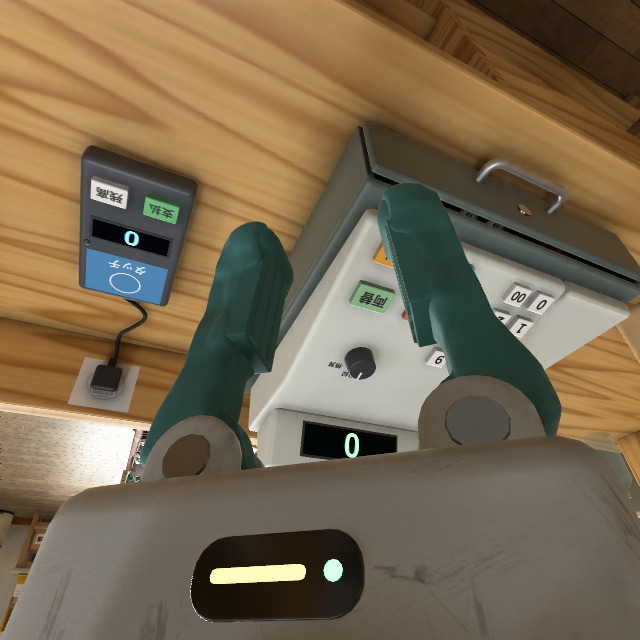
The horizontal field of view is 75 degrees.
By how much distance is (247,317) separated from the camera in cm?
9.7

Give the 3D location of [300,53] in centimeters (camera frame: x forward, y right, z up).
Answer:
(35.9, -1.7, 22.9)

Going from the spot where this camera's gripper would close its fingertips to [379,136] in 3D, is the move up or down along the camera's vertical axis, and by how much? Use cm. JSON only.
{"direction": "up", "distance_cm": 14.4}

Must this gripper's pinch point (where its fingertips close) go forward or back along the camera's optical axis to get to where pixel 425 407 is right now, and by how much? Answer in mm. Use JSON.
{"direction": "back", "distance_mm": 53}

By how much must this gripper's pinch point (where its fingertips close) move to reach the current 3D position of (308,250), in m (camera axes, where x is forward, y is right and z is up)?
(0.336, -0.016, 0.053)

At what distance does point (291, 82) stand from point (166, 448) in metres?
0.383

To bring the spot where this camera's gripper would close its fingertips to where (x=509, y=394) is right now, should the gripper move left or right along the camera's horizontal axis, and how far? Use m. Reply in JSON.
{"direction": "right", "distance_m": 0.026}

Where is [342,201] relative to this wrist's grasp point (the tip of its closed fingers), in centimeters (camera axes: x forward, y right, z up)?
(27.2, 1.7, 8.8)

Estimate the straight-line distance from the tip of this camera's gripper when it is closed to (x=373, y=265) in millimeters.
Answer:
266

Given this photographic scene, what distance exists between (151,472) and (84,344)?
0.652 m

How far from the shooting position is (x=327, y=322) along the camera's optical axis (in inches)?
16.38

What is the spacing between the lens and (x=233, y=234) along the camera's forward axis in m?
0.114

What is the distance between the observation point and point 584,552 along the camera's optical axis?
0.038m

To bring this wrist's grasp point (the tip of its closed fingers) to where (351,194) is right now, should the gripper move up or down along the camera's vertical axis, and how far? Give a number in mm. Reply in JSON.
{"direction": "up", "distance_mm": 89}

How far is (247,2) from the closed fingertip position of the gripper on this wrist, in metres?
0.315

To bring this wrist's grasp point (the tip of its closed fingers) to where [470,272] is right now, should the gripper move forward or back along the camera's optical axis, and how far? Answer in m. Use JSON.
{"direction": "back", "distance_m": 0.034}

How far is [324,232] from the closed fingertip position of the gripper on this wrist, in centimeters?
30.6

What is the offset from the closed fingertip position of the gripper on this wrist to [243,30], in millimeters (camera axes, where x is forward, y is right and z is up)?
(224, -67, 215)

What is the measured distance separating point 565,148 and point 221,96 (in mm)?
353

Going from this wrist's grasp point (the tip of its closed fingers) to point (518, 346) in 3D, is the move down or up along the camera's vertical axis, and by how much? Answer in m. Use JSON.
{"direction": "down", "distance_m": 0.028}
